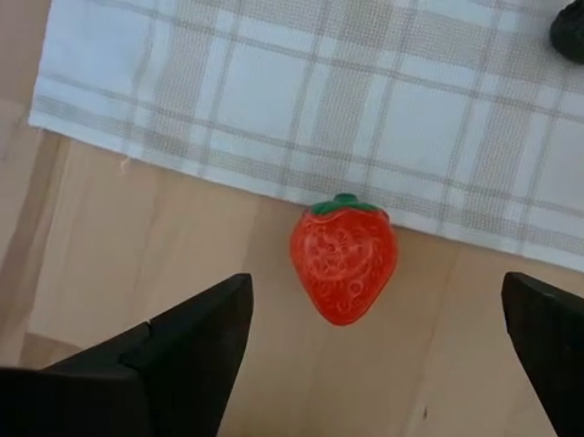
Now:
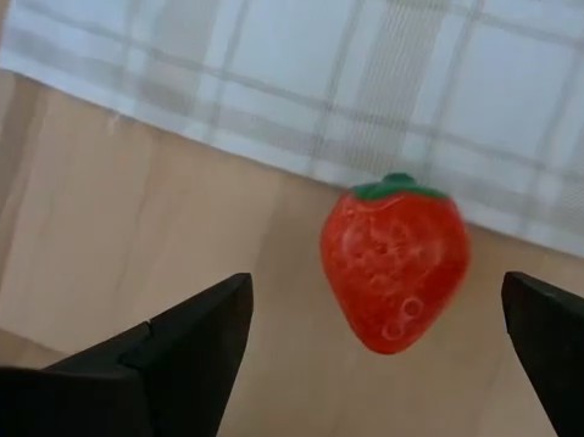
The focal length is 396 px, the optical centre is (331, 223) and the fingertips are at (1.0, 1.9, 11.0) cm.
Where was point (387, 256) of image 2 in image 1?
[335, 253]
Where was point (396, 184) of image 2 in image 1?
[341, 202]
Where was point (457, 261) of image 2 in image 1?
[386, 253]
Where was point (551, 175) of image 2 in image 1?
[458, 188]
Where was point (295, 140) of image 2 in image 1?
[267, 172]
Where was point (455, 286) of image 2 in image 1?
[386, 271]
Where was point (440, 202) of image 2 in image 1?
[371, 214]
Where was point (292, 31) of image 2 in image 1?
[260, 90]
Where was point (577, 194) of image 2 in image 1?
[477, 201]
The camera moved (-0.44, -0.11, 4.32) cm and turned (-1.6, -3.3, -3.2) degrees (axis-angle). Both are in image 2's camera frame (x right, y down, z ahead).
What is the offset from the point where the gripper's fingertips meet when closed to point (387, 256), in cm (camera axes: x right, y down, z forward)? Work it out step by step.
In image 1: (335, 253)
Lens distortion: small
With the camera's turn undone = (335, 253) rotated by (1.6, 3.3, 3.2) degrees = (356, 243)
Parallax in x = 356 - 387 = -31 px
Pixels from centre = 356 - 331 = 25 px
Depth = (focal length × move right - pixels from centre × move ahead) / parallax = (396 × (-0.44) - 25 × 4.32) / (-31) = (-174.24 - 108) / (-31) = -282.24 / (-31) = 9.1 cm
Right of the camera = (x - centre x) × depth / focal length = (387 - 331) × 9.1 / 396 = 1.3 cm
Down from the camera = (y - centre y) × depth / focal length = (256 - 223) × 9.1 / 396 = 0.8 cm
From the fingertips = (right, down, depth) - fingertips = (1.3, 0.8, 9.1) - (1.0, 1.9, 11.0) = (0.3, -1.1, -1.9) cm
Would closing now pinch that exact spot? maybe
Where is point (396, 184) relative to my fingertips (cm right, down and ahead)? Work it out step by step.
In image 1: (341, 202)
Lens distortion: small
With the camera's turn undone = (341, 202) rotated by (1.6, 3.3, 3.2) degrees = (365, 192)
Parallax in x = 365 - 396 = -31 px
Pixels from centre = 365 - 331 = 34 px
Depth = (focal length × move right - pixels from centre × move ahead) / parallax = (396 × (-0.44) - 34 × 4.32) / (-31) = (-174.24 - 146.88) / (-31) = -321.12 / (-31) = 10.4 cm
Right of the camera = (x - centre x) × depth / focal length = (396 - 331) × 10.4 / 396 = 1.7 cm
Down from the camera = (y - centre y) × depth / focal length = (184 - 223) × 10.4 / 396 = -1.0 cm
From the fingertips = (right, down, depth) - fingertips = (1.7, -1.0, 10.4) - (1.0, 1.9, 11.0) = (0.7, -2.9, -0.6) cm
Would closing now pinch that exact spot? no
